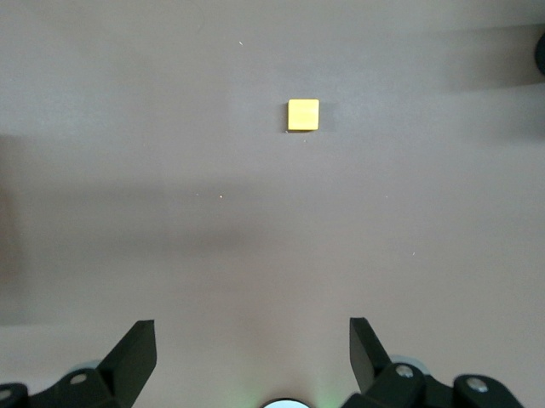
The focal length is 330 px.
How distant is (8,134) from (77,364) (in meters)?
0.496

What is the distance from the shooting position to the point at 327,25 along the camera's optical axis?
0.566 metres

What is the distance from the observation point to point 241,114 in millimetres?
599

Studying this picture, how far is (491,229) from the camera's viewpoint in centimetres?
63.2

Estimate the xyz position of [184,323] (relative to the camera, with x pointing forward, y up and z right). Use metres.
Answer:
(0.686, -0.247, -0.189)

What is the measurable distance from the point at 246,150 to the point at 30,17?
17.31 inches

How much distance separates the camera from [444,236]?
2.089 ft

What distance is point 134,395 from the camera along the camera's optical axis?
126 mm

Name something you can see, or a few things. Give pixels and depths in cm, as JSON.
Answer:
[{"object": "block", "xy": [303, 115], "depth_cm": 55.6}]

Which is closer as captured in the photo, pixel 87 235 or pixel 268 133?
pixel 268 133

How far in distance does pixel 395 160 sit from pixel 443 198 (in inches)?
4.71

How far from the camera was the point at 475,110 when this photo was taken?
0.588 m

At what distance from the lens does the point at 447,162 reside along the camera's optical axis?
608mm

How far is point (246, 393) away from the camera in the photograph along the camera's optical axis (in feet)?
2.353

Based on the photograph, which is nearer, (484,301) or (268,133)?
(268,133)

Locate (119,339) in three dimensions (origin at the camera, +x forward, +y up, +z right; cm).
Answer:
(69.8, -28.7, -33.1)

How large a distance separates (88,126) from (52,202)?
17.1 centimetres
